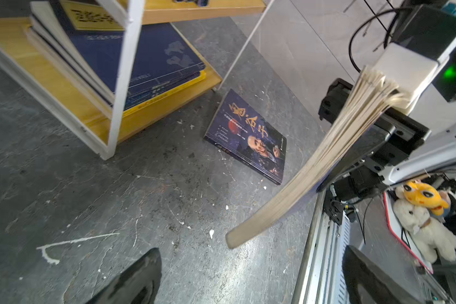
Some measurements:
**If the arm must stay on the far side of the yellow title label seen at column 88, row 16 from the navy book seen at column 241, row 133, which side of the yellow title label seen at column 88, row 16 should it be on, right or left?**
Left.

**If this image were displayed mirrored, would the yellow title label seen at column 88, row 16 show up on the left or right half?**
Right.

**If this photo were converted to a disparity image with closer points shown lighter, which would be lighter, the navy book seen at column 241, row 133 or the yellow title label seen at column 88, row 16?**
The yellow title label.

